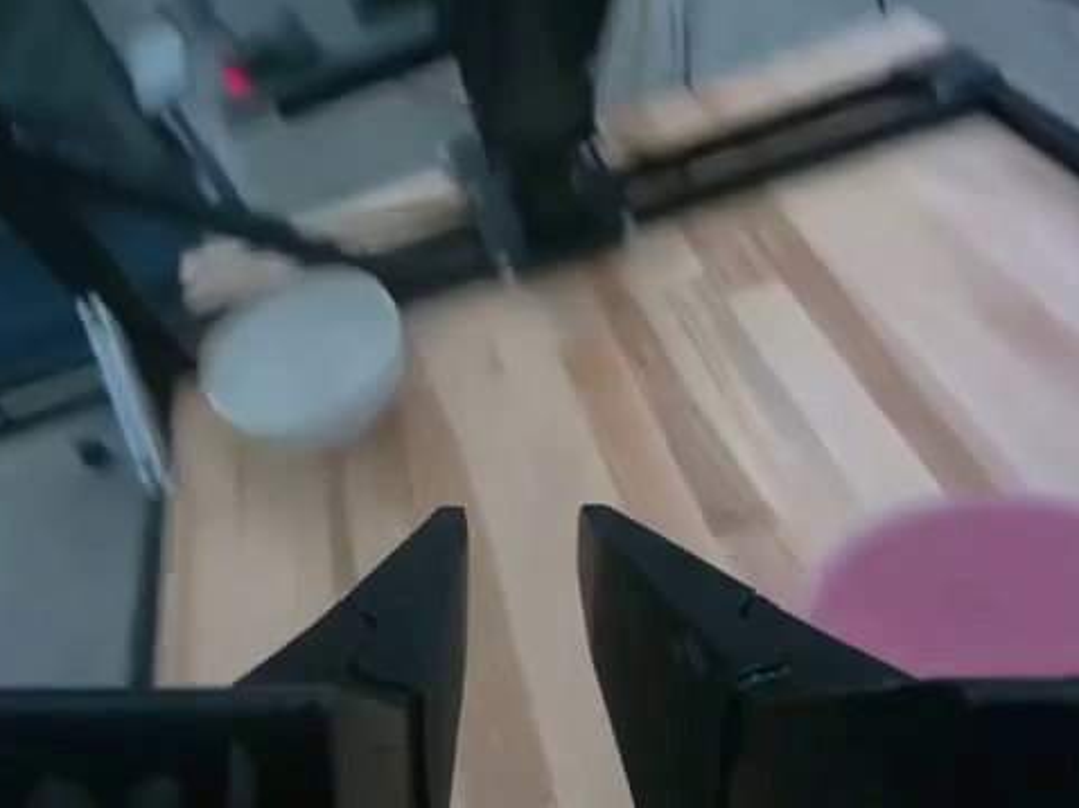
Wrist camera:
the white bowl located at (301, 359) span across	146 millimetres
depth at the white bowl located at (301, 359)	561 millimetres
